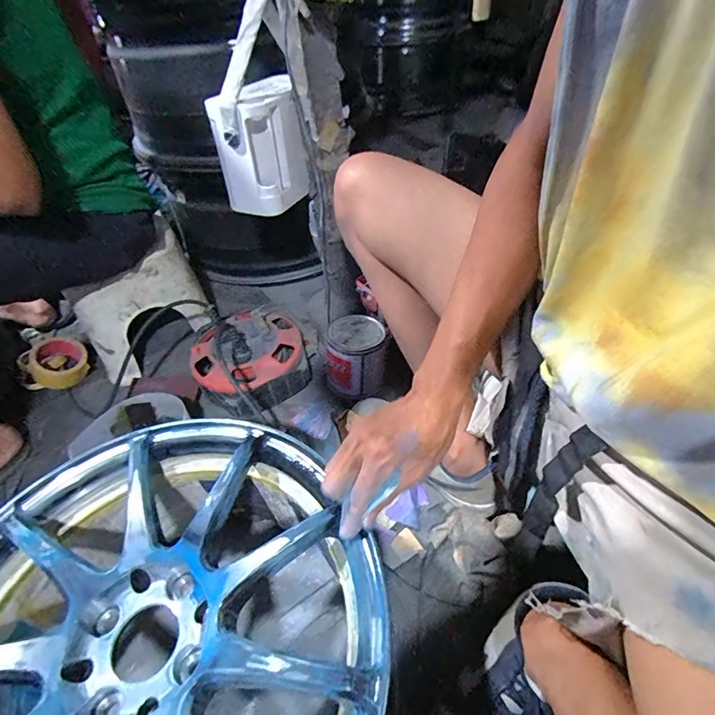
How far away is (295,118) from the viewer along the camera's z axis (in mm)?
623

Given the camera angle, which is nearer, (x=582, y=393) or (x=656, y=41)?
(x=656, y=41)

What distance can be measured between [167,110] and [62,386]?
0.56m

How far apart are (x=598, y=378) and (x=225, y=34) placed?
0.83 m

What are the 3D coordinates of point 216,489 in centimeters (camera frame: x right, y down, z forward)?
(-14.6, 13.7, 43.9)

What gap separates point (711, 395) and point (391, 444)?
0.745 ft

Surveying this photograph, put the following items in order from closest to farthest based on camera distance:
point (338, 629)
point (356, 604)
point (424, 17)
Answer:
point (356, 604) → point (338, 629) → point (424, 17)

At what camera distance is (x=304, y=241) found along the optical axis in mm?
1072

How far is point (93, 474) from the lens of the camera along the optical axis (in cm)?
48.8

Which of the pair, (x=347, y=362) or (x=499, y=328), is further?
(x=347, y=362)

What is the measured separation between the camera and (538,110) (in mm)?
335

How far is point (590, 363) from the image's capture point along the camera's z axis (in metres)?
0.29

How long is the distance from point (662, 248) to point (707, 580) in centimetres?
19.0

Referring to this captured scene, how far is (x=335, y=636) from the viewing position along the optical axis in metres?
0.51

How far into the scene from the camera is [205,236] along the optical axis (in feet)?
3.60

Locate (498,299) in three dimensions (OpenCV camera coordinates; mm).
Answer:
(126, -51, 378)

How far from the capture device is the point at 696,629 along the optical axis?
24.0 centimetres

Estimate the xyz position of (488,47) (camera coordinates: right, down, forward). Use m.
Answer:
(0.442, -1.047, 1.430)

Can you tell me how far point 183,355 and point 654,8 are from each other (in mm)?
813

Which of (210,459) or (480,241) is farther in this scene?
(210,459)

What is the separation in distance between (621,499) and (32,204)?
68.9 centimetres

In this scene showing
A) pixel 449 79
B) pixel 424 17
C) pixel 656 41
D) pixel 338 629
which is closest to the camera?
pixel 656 41

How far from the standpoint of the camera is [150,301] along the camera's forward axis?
774mm
